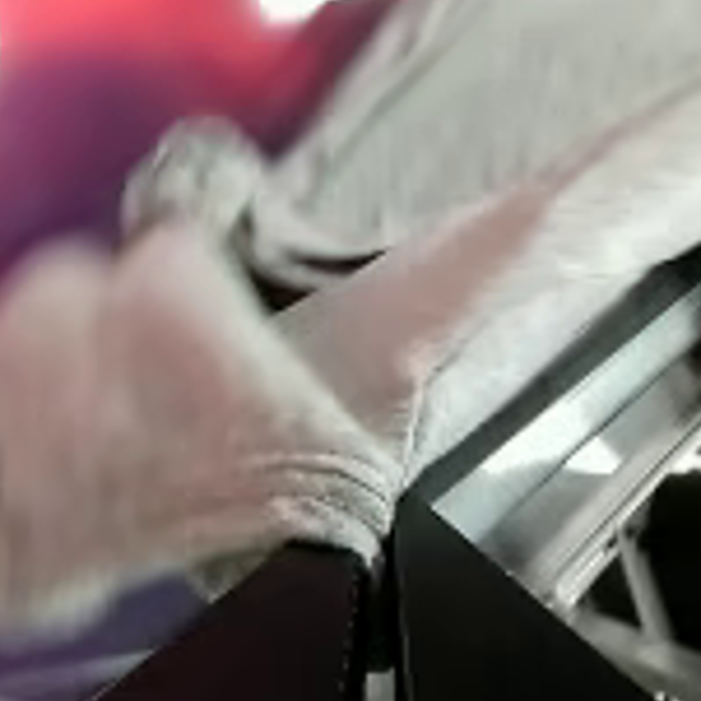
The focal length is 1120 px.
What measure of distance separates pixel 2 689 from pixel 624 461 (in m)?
0.511

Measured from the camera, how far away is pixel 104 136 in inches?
20.21

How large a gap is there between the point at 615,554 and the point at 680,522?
5.4cm

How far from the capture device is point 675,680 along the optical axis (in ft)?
1.874

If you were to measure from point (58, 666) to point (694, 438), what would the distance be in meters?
0.566

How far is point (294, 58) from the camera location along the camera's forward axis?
60.2 centimetres

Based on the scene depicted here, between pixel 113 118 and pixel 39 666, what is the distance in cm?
24.5

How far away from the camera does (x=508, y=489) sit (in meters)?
0.721

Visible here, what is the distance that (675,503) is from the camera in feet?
2.610

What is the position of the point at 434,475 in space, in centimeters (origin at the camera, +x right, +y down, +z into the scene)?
(5.1, 7.7, 68.0)

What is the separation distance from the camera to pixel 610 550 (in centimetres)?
77.0

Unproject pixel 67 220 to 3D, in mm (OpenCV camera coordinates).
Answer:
(-125, -58, 496)

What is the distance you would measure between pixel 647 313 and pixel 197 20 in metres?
0.467

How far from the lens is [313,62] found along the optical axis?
60.9 centimetres

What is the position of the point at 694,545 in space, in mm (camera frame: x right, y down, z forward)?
(239, 136, 770)

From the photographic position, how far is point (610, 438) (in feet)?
2.680

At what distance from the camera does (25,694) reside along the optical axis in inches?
18.28

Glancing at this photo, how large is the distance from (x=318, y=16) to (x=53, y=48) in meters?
0.171
